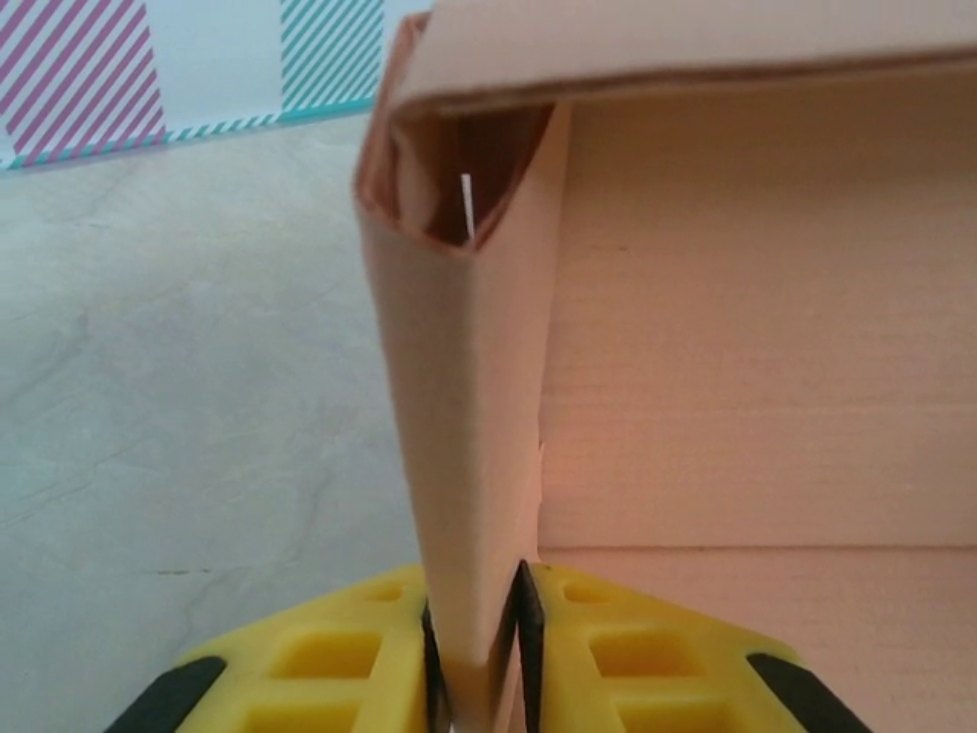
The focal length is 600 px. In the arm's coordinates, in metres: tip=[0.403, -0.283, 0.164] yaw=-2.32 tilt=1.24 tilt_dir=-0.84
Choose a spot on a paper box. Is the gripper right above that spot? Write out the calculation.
Paper box: pixel (748, 351)
Spot straight below the gripper: (485, 595)
Error right in the picture ≈ 0.048 m
Error up in the picture ≈ 0.043 m
Picture right, in the arm's axes = (cos(yaw), sin(yaw)) = (cos(-2.32), sin(-2.32)) = (-0.681, -0.732)
Picture up, in the arm's axes = (-sin(yaw), cos(yaw)) = (0.732, -0.681)
Move = error right · picture right + error up · picture up = 0.048 · (-0.681, -0.732) + 0.043 · (0.732, -0.681) = (-0.001, -0.064) m
Target = tip + move = (0.403, -0.283) + (-0.001, -0.064) = (0.402, -0.347) m
Distance to move = √((-0.001)² + (-0.064)²) = 0.064 m
Lined up (within 0.02 m)? 0.064 ≥ 0.02, so no
